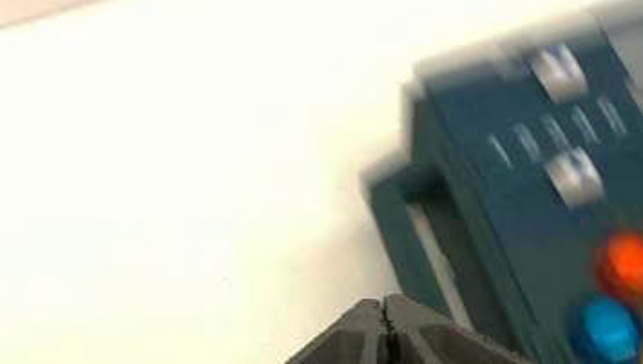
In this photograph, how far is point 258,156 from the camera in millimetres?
493

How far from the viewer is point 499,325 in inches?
13.96

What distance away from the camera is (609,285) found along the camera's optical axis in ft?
1.13

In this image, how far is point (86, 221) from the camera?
480 mm

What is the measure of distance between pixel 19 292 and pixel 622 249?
33.3 centimetres

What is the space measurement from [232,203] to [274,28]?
0.14m

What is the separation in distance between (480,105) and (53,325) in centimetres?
26.8

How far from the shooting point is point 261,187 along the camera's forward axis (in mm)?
483

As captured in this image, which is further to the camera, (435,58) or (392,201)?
(435,58)

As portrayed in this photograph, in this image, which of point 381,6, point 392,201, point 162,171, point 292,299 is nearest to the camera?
point 392,201

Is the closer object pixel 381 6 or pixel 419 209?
pixel 419 209

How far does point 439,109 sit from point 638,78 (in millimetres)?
103

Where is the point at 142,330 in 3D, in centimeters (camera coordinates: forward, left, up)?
(44.4, 10.1, -8.4)

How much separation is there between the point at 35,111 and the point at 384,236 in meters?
0.28

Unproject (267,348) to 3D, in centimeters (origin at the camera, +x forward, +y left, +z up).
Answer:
(43.4, 3.0, -9.3)

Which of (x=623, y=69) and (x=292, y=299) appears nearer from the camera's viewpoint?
(x=623, y=69)

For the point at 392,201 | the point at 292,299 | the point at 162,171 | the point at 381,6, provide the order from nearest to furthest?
the point at 392,201
the point at 292,299
the point at 162,171
the point at 381,6

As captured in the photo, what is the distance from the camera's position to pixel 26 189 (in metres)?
0.49

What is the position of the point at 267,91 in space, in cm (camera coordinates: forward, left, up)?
(51.6, 3.5, 5.9)

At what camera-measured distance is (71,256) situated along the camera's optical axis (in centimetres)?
47.0

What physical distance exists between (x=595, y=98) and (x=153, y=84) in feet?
0.93

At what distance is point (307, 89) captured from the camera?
515 mm

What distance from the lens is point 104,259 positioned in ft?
1.53
